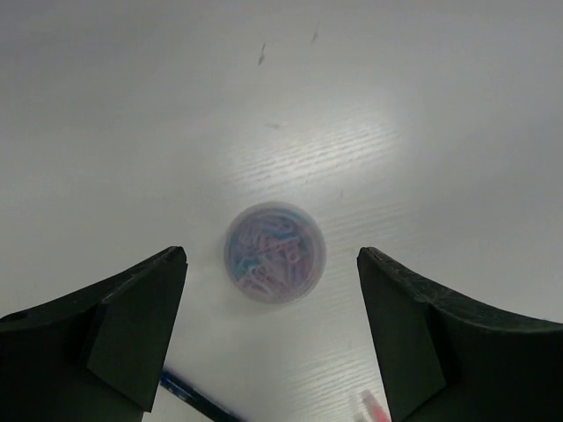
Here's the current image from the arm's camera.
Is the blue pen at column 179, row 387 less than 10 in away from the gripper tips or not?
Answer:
yes
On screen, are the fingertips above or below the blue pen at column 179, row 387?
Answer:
above
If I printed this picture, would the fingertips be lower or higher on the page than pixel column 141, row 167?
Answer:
lower
